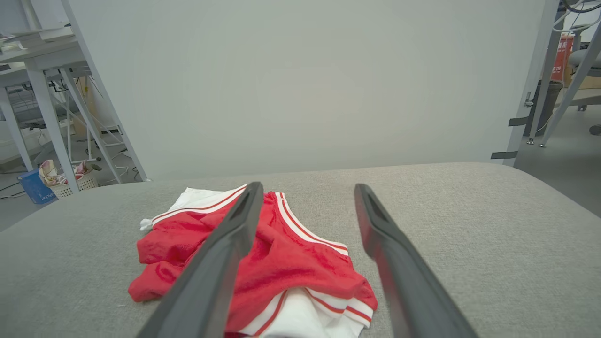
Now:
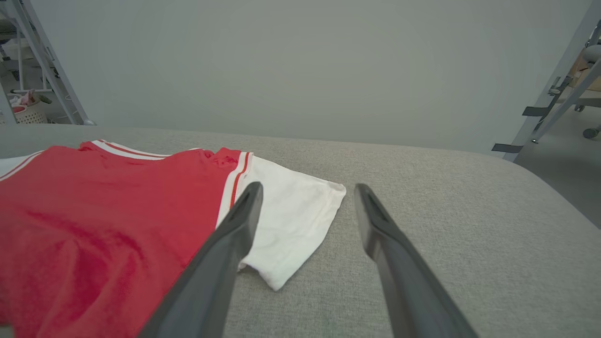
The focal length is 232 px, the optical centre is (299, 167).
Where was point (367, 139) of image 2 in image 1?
[382, 164]
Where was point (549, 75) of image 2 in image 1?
[521, 91]
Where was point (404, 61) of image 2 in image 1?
[400, 100]
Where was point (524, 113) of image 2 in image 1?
[509, 124]
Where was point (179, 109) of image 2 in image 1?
[223, 160]
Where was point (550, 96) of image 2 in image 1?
[527, 108]
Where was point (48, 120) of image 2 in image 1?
[98, 184]
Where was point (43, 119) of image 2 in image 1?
[96, 184]
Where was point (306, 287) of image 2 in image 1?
[360, 255]
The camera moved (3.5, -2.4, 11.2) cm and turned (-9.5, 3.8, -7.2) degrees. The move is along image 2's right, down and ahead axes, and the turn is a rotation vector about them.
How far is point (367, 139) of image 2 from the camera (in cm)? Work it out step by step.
Same point in image 1: (382, 164)
Lens distortion: small
Corrected for the turn = (382, 164) rotated by (9.5, -3.8, 7.2) degrees = (368, 135)
Disparity in y = 135 - 139 = -4 px, too small to triangulate
Depth by eye ~ 56.7 cm
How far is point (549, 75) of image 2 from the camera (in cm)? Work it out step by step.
Same point in image 1: (521, 91)
Lens distortion: too large to triangulate
Depth by eye ~ 42.1 cm
